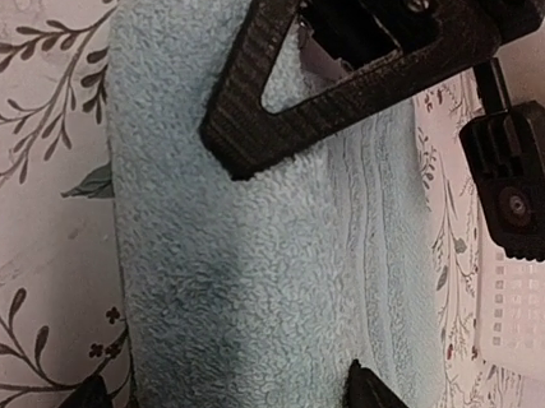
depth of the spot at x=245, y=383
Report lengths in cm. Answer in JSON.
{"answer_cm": 8.5}
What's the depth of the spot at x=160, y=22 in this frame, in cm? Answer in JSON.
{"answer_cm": 9.0}
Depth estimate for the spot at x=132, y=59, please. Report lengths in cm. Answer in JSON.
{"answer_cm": 9.2}
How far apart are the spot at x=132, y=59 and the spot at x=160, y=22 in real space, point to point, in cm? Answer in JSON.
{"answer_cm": 1.1}
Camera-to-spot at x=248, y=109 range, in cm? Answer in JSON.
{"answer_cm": 9.2}
